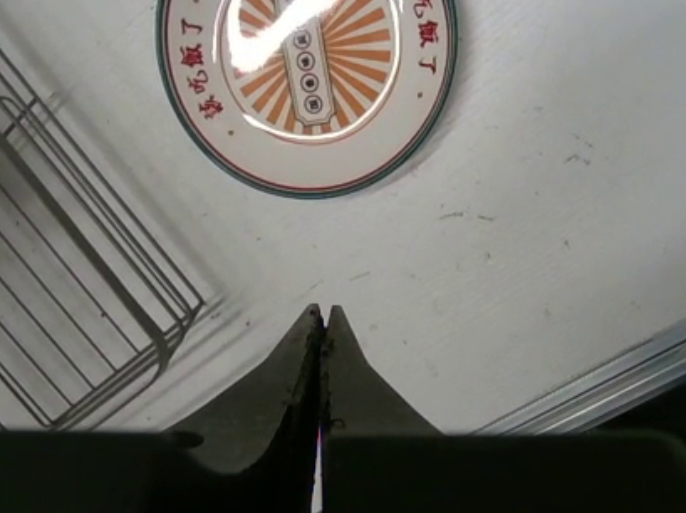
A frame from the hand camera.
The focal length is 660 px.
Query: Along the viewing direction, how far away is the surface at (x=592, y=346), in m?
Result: 0.442m
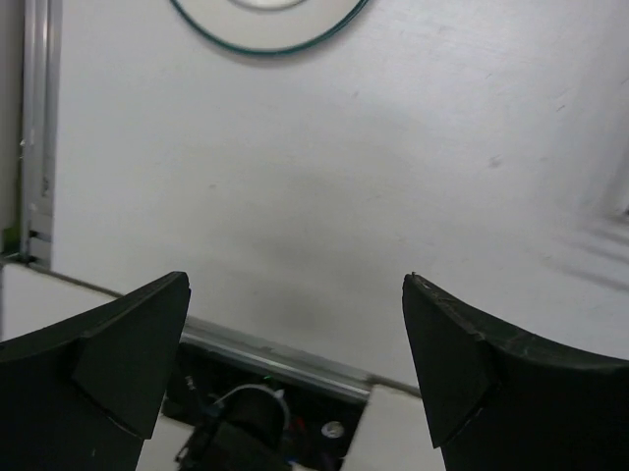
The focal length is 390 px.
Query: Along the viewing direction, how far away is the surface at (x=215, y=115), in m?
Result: 0.322m
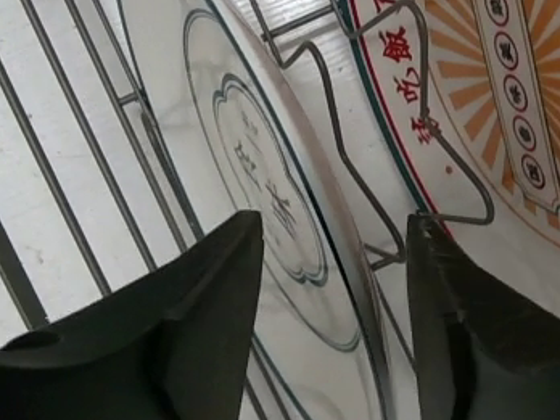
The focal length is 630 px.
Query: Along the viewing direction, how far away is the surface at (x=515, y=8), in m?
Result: 0.166m
